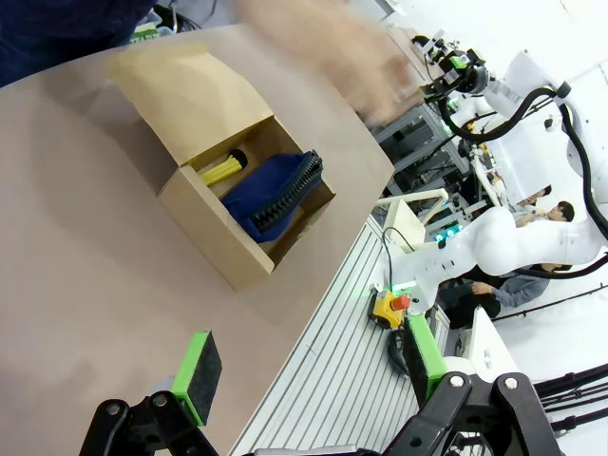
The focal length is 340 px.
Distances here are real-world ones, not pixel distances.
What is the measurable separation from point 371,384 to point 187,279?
57.3 cm

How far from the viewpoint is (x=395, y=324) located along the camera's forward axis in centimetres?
87.1

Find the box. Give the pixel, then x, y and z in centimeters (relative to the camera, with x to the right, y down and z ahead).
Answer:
(223,242), at (-10.8, 1.2, 44.5)

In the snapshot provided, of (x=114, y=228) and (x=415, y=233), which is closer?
(x=114, y=228)

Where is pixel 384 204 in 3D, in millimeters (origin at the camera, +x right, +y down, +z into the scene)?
(352, -128, 1511)

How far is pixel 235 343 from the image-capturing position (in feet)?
1.513

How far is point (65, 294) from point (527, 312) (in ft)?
10.453

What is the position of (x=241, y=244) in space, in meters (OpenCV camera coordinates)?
(-0.080, 0.014, 0.431)

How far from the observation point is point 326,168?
2.540 ft

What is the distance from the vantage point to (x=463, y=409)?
9.4 cm

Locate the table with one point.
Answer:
(75, 238)

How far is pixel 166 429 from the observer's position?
0.091 m

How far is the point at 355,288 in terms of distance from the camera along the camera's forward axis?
884 mm

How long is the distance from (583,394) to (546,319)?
32.46 inches

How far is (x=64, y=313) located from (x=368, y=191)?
2.378 feet

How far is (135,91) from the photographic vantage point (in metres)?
0.396

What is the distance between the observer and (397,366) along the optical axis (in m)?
0.867

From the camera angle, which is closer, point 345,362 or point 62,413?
point 62,413

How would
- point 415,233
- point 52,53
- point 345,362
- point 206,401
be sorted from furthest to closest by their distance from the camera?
point 415,233 → point 345,362 → point 52,53 → point 206,401
